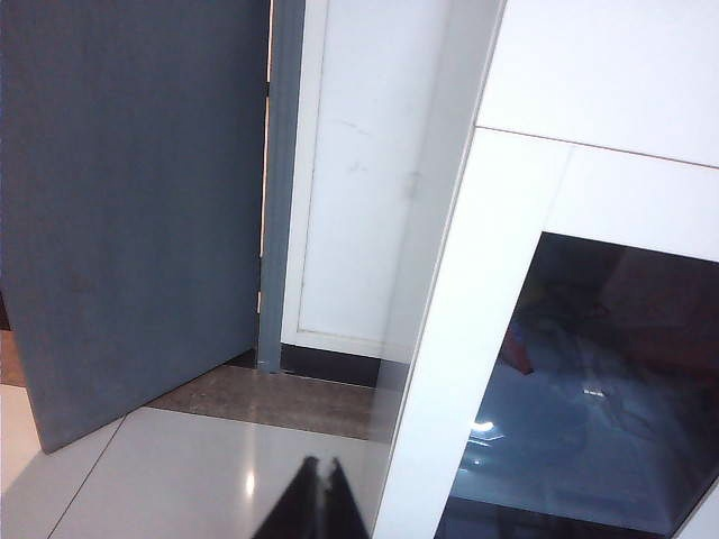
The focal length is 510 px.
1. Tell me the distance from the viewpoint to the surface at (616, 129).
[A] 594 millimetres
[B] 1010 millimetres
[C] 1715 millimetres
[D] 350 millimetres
[D] 350 millimetres
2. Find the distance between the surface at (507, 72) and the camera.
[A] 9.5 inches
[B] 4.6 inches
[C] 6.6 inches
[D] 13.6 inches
[D] 13.6 inches
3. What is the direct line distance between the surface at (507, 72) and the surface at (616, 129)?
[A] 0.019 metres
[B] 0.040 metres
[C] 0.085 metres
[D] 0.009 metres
[C] 0.085 metres
